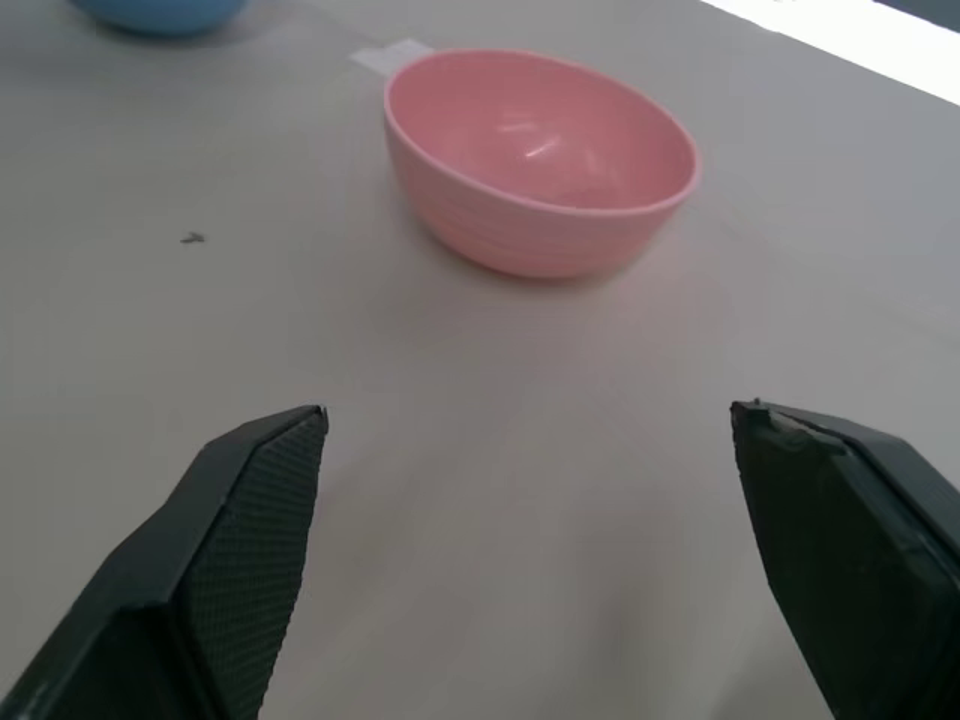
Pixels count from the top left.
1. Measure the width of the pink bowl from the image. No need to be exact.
13 cm
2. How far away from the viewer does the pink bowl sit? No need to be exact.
29 cm
